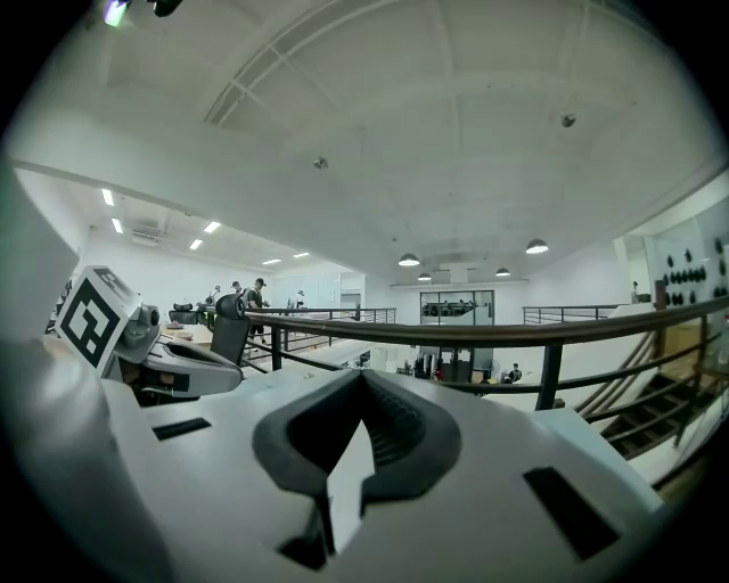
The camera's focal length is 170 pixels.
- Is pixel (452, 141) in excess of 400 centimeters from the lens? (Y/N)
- N
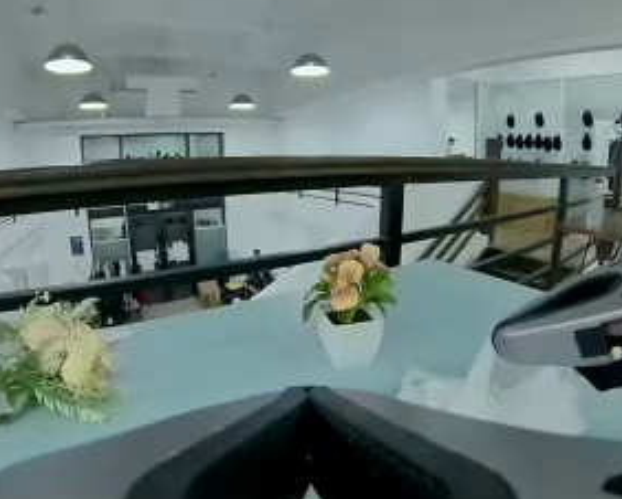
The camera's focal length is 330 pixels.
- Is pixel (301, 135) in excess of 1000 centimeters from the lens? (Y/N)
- N
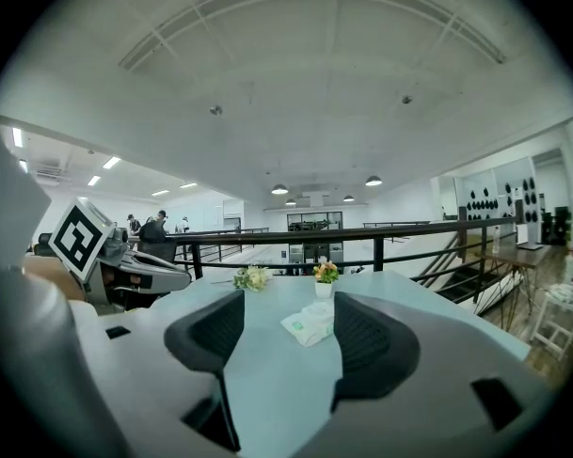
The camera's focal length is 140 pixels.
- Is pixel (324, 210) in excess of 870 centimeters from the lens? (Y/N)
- N
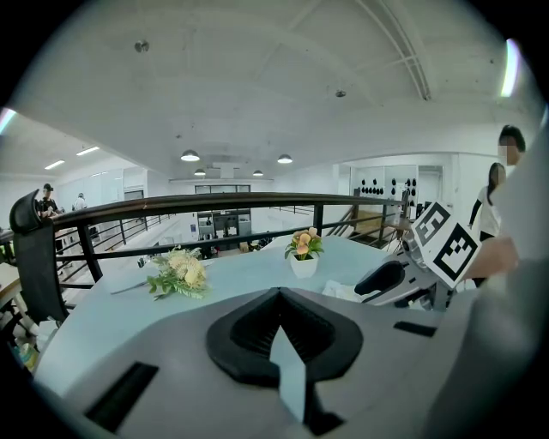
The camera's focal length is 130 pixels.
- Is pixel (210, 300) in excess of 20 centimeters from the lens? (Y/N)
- Y
